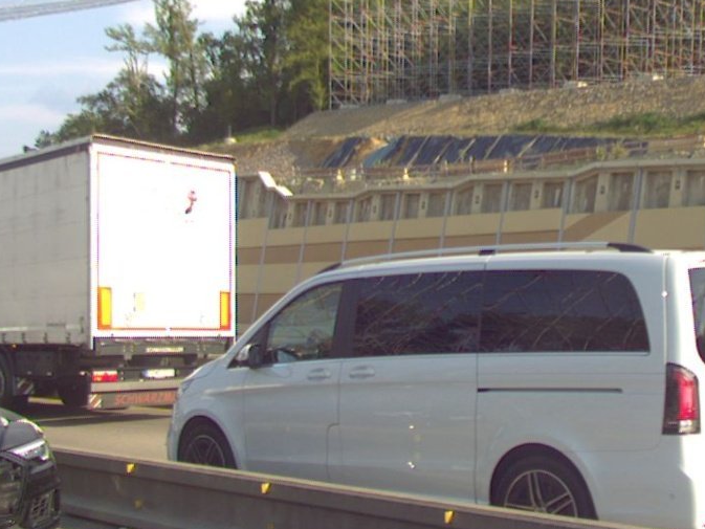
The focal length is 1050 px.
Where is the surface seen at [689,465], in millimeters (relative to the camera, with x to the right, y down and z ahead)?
(1762, 1016, 5289)

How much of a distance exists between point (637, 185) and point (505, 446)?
57853 millimetres

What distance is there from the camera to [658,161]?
203 feet

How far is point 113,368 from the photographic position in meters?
15.5

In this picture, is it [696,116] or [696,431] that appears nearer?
[696,431]

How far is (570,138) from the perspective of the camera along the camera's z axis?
7789 cm

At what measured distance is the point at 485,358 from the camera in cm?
631

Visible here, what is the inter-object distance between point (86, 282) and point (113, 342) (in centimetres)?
91

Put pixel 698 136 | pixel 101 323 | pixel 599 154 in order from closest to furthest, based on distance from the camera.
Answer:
pixel 101 323, pixel 698 136, pixel 599 154

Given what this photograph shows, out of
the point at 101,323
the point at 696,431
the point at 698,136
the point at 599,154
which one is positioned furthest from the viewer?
the point at 599,154

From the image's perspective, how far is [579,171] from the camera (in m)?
66.5

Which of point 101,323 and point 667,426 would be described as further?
point 101,323

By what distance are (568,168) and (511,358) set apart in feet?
207

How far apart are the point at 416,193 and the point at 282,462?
66.8 metres

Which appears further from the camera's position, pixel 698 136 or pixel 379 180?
pixel 379 180

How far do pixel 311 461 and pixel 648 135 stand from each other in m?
72.7

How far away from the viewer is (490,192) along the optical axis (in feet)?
230

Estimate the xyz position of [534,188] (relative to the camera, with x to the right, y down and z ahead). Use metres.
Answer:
(11.83, -4.75, 66.86)

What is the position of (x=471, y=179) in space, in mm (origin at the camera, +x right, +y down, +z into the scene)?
(8122, -5483, 69900)

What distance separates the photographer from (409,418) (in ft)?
21.9

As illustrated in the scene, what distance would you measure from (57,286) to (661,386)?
38.8 feet

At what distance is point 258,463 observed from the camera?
25.3 feet

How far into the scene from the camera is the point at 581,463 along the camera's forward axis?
604 centimetres
